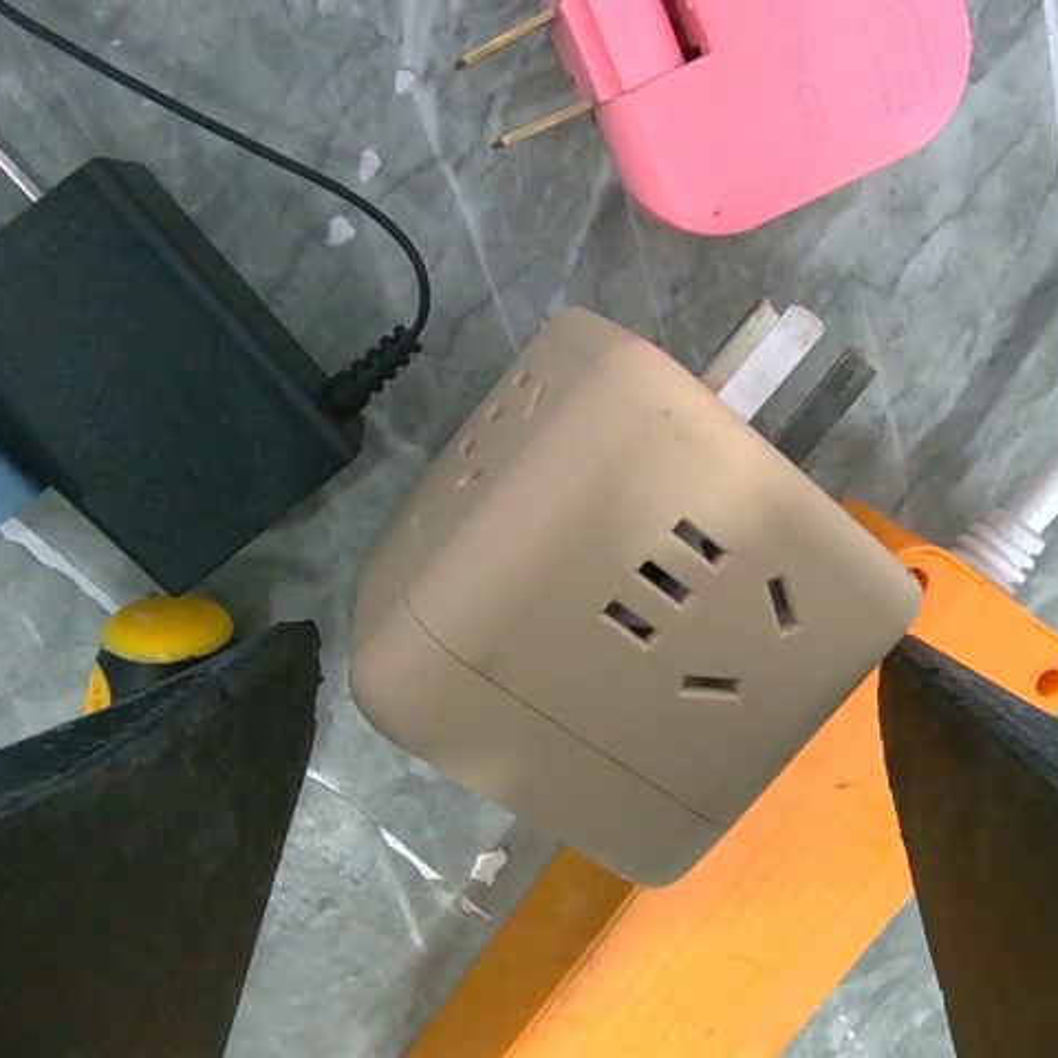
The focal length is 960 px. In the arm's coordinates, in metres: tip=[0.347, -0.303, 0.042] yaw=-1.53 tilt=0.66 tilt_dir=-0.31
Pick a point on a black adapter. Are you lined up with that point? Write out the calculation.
Black adapter: at (98, 340)
Where the gripper would land if lowered vertically: (597, 646)
Gap right in the image ≈ -0.064 m
Gap up in the image ≈ 0.048 m
Image right, in the arm's axes = (cos(yaw), sin(yaw)) = (cos(-1.53), sin(-1.53)) = (0.041, -0.999)
Image up, in the arm's axes = (-sin(yaw), cos(yaw)) = (0.999, 0.041)
Move = gap right × image right + gap up × image up = -0.064 × (0.041, -0.999) + 0.048 × (0.999, 0.041) = (0.045, 0.066) m
Goal = tip + move = (0.347, -0.303) + (0.045, 0.066) = (0.392, -0.237) m
Distance to move = √(0.045² + 0.066²) = 0.080 m
Lined up (within 0.02 m)? 0.080 ≥ 0.02, so no
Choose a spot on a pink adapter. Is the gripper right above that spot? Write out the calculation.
Pink adapter: at (759, 98)
Where the gripper would land if lowered vertically: (597, 646)
Gap right in the image ≈ 0.026 m
Gap up in the image ≈ 0.081 m
Image right, in the arm's axes = (cos(yaw), sin(yaw)) = (cos(-1.53), sin(-1.53)) = (0.041, -0.999)
Image up, in the arm's axes = (-sin(yaw), cos(yaw)) = (0.999, 0.041)
Move = gap right × image right + gap up × image up = 0.026 × (0.041, -0.999) + 0.081 × (0.999, 0.041) = (0.082, -0.023) m
Goal = tip + move = (0.347, -0.303) + (0.082, -0.023) = (0.429, -0.326) m
Distance to move = √(0.082² + (-0.023)²) = 0.085 m
Lined up (within 0.02 m)? 0.085 ≥ 0.02, so no
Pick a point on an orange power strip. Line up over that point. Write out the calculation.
Orange power strip: at (688, 970)
Where the gripper would land if lowered vertically: (597, 646)
Gap right in the image ≈ 0.016 m
Gap up in the image ≈ -0.065 m
Image right, in the arm's axes = (cos(yaw), sin(yaw)) = (cos(-1.53), sin(-1.53)) = (0.041, -0.999)
Image up, in the arm's axes = (-sin(yaw), cos(yaw)) = (0.999, 0.041)
Move = gap right × image right + gap up × image up = 0.016 × (0.041, -0.999) + (-0.065) × (0.999, 0.041) = (-0.064, -0.019) m
Goal = tip + move = (0.347, -0.303) + (-0.064, -0.019) = (0.283, -0.322) m
Distance to move = √((-0.064)² + (-0.019)²) = 0.067 m
Lined up before moving (within 0.02 m)? 0.067 ≥ 0.02, so no
